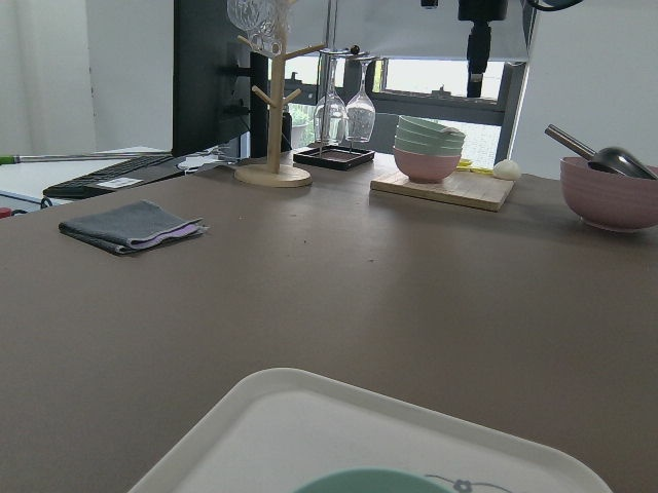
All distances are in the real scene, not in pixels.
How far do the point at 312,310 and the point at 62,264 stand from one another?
0.264m

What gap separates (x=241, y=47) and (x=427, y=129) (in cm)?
51.4

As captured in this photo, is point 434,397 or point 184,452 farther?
point 434,397

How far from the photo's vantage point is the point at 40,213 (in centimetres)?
62.5

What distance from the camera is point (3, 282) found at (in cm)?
43.7

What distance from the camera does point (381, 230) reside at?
2.202 ft

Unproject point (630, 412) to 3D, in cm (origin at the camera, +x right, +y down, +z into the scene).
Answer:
(21.0, 11.4, 33.1)

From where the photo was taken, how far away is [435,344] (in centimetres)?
39.7

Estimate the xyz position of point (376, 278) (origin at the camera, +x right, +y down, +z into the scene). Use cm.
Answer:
(5.1, 3.2, 51.3)

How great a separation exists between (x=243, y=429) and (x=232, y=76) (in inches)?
38.05

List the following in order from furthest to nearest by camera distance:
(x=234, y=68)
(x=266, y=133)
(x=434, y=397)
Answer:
(x=266, y=133)
(x=234, y=68)
(x=434, y=397)

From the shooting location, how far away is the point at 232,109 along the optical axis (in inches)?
44.46

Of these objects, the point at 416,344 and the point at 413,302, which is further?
the point at 413,302

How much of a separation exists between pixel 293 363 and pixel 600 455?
0.680 ft

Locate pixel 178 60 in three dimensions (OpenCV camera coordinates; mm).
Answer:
(-267, -335, 844)

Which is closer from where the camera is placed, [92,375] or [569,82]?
[92,375]

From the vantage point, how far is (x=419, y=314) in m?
0.444

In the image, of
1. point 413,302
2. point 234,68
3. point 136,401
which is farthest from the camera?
point 234,68

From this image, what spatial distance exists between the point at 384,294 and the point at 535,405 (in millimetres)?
183

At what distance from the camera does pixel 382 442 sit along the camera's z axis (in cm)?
28.4

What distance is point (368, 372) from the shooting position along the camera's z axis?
1.156 feet

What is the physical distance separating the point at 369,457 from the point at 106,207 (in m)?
0.551

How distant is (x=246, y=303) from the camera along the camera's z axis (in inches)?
17.27
